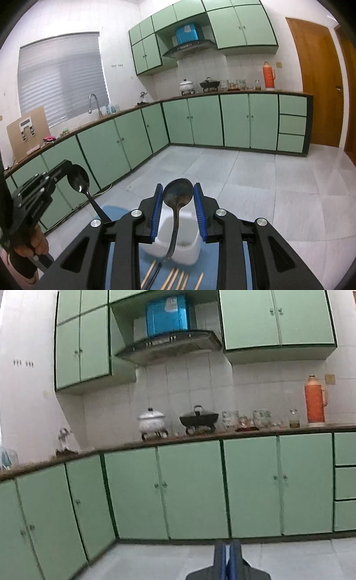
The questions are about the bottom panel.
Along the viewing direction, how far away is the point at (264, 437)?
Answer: 164.2 centimeters
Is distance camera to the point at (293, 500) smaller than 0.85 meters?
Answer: no
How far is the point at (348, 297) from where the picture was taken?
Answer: 185.0 centimeters
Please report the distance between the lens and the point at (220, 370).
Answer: 225.0 centimeters
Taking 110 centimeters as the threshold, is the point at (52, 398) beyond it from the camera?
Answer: yes
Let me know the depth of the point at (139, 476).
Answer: 194.7 centimeters
